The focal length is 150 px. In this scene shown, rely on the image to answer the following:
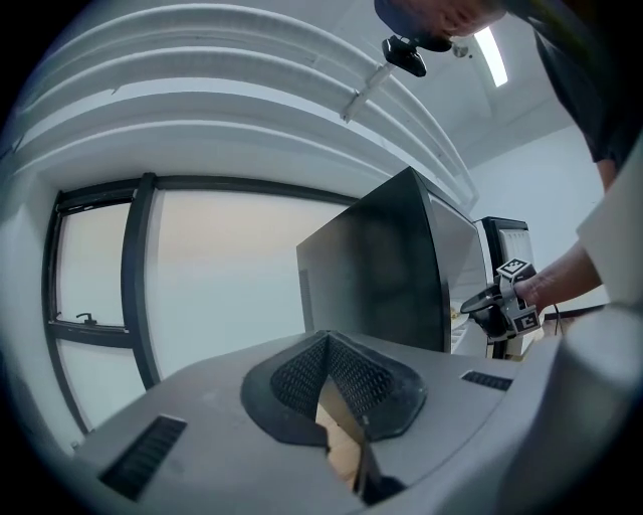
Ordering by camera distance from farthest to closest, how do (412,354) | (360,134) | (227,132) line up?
(360,134), (227,132), (412,354)

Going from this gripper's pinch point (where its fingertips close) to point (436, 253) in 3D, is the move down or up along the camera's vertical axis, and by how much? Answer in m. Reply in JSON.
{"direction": "up", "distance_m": 0.056}

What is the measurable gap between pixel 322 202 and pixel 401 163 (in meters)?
0.76

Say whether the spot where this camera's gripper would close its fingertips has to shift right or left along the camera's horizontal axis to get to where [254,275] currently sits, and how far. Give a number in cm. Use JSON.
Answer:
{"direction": "left", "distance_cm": 37.8}

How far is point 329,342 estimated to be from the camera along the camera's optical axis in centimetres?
10.0

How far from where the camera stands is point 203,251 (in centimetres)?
66.1

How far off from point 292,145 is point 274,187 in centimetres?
28.4

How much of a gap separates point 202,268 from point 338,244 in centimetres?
75.9

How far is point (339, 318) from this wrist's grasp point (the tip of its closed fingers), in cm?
14.2

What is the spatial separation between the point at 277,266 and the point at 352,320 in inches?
27.26

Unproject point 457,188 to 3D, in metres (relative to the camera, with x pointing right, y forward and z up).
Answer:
(1.694, 1.464, 0.876)

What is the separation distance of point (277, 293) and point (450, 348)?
79.8 centimetres

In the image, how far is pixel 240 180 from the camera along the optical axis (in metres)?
0.78

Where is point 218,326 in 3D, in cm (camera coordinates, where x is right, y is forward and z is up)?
(-52.4, 62.8, -34.3)

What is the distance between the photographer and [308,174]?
87.0 cm

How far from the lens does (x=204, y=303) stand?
62.0cm

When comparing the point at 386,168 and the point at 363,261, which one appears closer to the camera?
the point at 363,261

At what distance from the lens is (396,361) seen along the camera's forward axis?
0.204ft

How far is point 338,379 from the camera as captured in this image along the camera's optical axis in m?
0.09

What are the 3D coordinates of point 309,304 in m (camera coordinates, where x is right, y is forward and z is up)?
(-0.033, 0.345, -0.110)

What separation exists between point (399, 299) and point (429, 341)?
5.1cm

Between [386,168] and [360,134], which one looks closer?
[360,134]

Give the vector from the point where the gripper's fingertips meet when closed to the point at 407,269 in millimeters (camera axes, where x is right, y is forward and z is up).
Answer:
(74, 28, 42)

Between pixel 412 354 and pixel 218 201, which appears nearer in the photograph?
pixel 412 354

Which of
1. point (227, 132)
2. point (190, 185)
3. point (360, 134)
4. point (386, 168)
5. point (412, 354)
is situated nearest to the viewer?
point (412, 354)

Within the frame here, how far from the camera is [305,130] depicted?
0.72 metres

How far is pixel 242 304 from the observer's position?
0.71 meters
